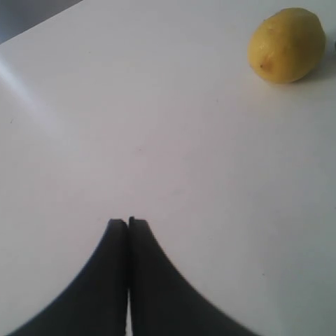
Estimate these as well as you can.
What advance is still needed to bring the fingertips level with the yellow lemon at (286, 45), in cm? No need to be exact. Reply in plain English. The axial distance from the jaws to the yellow lemon at (286, 45) is 18cm.
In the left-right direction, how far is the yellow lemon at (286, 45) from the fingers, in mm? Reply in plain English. For the fingers to line up with the yellow lemon at (286, 45), the hand should shift 124mm right.
